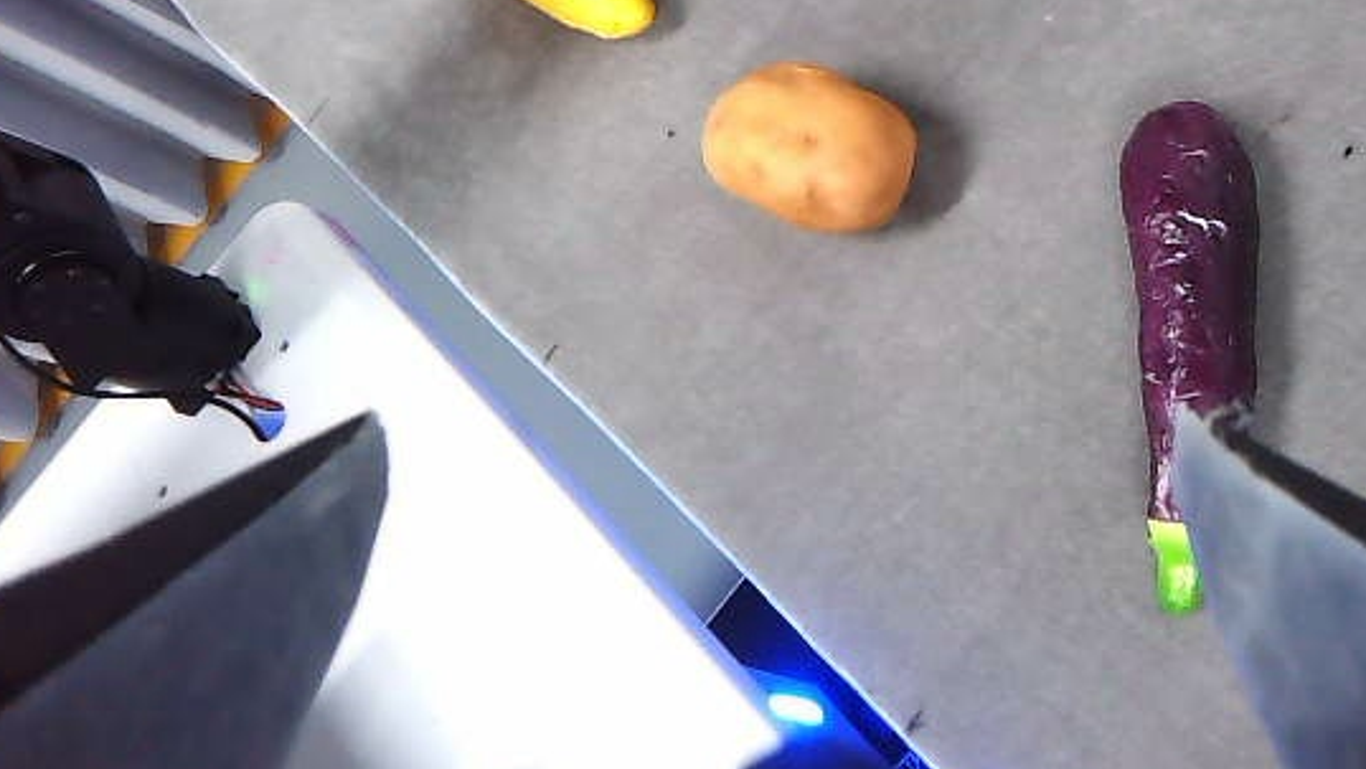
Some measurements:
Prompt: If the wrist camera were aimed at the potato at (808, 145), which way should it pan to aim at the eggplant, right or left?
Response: Right.

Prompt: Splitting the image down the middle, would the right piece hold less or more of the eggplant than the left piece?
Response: More.

